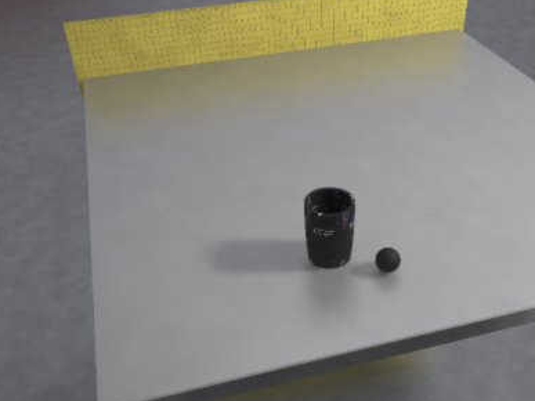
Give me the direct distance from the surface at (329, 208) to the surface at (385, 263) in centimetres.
10.7
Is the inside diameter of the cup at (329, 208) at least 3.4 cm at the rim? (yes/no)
yes
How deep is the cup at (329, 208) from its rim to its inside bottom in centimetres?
8.6
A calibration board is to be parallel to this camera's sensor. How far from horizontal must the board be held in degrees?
56
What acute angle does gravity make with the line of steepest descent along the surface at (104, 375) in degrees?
89
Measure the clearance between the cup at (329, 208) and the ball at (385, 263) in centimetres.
3.4
